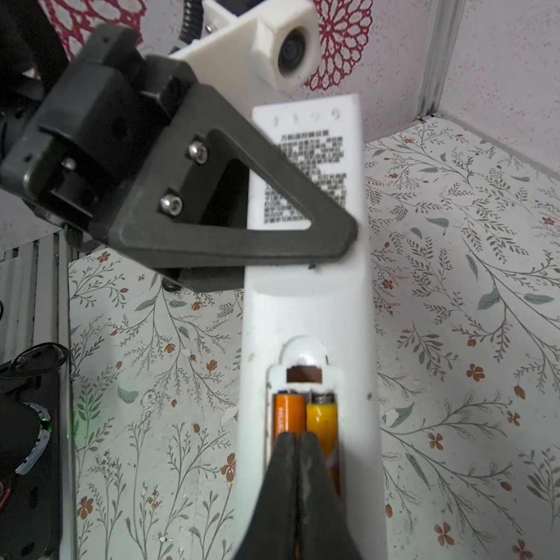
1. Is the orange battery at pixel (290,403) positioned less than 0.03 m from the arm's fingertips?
yep
